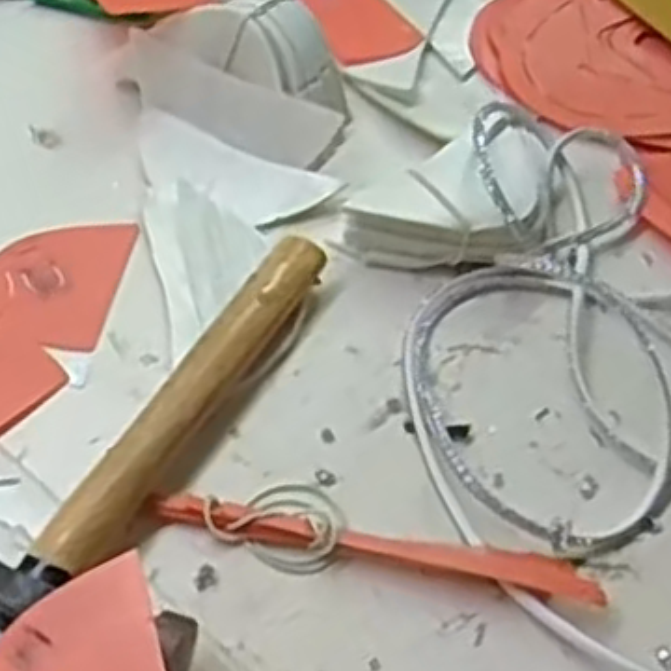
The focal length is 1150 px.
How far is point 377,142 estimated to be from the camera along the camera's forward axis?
67.6 cm

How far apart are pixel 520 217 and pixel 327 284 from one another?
0.341ft

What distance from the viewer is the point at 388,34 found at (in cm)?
74.5

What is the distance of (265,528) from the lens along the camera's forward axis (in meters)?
0.481

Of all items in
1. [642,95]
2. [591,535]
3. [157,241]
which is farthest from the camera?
[642,95]

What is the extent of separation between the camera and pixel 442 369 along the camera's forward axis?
565 mm

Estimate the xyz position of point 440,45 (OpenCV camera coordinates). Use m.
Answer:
(0.069, -0.188, 0.745)

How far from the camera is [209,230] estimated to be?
0.591 metres

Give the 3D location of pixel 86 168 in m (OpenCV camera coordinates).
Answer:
(-0.137, -0.092, 0.622)

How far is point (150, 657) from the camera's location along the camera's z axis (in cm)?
40.5

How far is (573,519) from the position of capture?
521mm

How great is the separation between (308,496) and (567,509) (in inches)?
4.52

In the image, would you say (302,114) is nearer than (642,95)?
Yes

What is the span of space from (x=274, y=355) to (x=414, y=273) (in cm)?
10.4

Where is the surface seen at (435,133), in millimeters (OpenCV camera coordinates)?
(57, -117, 666)

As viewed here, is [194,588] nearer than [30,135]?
Yes

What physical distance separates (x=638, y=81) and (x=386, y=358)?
0.297m

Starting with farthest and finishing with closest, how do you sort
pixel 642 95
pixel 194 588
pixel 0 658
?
1. pixel 642 95
2. pixel 194 588
3. pixel 0 658

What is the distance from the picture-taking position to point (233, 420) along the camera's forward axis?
0.523m

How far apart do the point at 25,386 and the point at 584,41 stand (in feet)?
1.435

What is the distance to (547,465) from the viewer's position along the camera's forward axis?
1.769ft

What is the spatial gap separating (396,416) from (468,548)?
7.4 cm

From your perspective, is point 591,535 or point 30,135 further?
point 30,135
